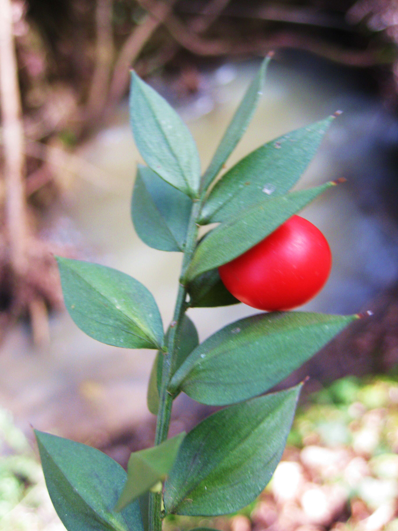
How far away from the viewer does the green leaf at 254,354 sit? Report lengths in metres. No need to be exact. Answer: The depth is 0.05 metres.
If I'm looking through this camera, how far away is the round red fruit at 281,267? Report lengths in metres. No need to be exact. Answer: The round red fruit at 281,267 sits about 0.05 metres away.
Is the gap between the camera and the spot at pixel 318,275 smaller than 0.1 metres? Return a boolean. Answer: true
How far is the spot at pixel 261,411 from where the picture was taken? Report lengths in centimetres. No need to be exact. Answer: Around 6 centimetres.
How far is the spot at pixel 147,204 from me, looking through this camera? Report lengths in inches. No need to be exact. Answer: About 3 inches from the camera.
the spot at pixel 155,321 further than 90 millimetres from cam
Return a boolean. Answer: false
